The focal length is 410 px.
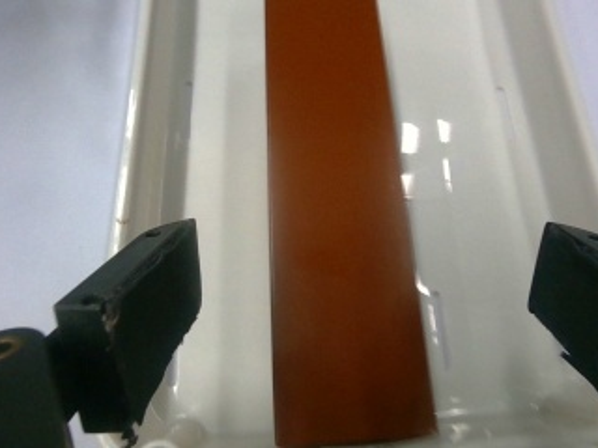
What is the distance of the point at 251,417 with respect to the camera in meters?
0.168

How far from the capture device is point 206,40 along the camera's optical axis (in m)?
0.226

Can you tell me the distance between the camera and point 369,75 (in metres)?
0.157

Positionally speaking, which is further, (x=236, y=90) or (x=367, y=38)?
(x=236, y=90)

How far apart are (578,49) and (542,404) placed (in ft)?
0.692

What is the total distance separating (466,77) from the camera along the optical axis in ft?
0.745

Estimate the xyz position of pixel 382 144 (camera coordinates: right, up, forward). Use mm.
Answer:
(31, 29, 147)

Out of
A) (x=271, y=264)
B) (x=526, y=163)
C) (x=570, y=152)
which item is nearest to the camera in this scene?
(x=271, y=264)

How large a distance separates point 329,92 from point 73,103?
0.142 m

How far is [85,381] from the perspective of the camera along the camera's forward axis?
65mm

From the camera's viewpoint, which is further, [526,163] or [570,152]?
[526,163]

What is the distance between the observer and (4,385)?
53 millimetres

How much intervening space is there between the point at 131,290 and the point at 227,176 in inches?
5.49

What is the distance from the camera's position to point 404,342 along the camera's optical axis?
0.125m

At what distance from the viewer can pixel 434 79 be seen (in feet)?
0.742

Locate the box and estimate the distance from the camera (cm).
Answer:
[335,224], 13.7 cm

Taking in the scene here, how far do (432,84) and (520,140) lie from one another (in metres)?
0.057

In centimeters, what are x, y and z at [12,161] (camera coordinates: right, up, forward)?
(-13.8, 3.0, 20.5)
